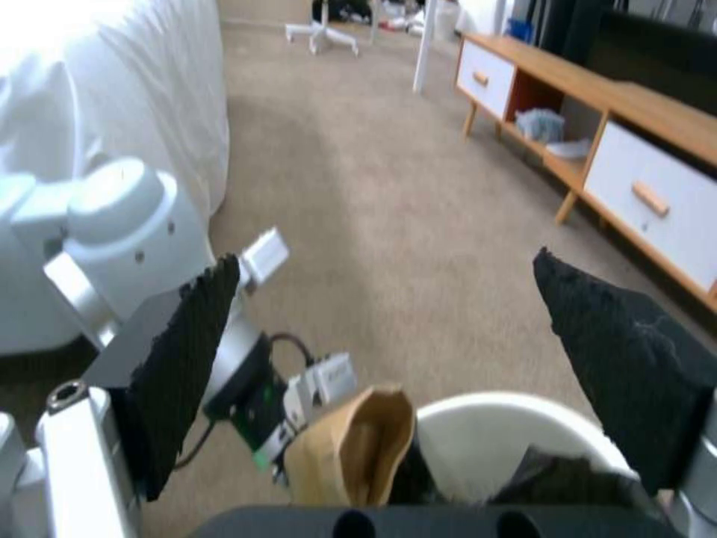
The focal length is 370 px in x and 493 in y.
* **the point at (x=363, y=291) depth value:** 1.055 metres
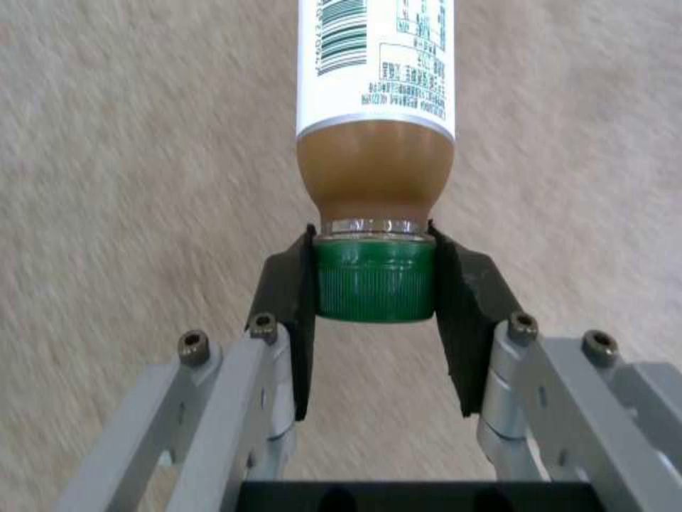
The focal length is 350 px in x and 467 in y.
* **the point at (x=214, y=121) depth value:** 0.209 metres
